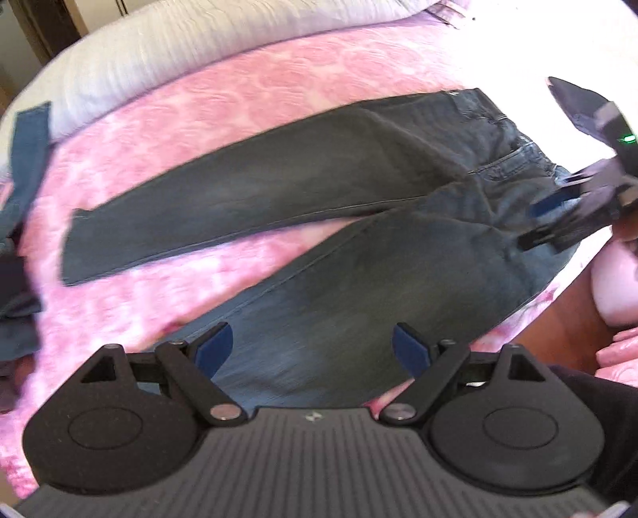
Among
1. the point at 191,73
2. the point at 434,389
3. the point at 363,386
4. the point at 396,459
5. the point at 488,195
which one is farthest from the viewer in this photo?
the point at 191,73

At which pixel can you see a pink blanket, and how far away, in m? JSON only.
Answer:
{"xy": [279, 80], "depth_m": 0.539}

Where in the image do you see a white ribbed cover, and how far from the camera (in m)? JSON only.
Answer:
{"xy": [160, 52], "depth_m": 0.501}

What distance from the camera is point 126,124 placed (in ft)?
1.707

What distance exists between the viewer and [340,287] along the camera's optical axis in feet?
1.168

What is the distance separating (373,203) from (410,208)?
2.07 inches

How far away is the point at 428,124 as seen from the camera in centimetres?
46.5

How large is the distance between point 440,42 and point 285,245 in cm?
71.5

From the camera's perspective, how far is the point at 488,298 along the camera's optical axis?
34.3 centimetres

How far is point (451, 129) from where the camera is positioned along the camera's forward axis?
45.6cm

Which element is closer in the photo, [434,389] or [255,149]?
[434,389]

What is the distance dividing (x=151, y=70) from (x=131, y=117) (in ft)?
0.410

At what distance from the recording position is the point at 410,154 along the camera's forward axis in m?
0.432

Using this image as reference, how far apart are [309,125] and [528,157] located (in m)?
0.404

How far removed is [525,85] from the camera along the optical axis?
1.781 feet

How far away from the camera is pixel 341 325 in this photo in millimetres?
338

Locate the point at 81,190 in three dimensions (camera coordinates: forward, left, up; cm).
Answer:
(45.2, 47.4, 12.6)

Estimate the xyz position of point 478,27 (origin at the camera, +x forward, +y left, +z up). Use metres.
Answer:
(0.652, -0.534, 0.744)

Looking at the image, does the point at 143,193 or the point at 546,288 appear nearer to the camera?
the point at 546,288
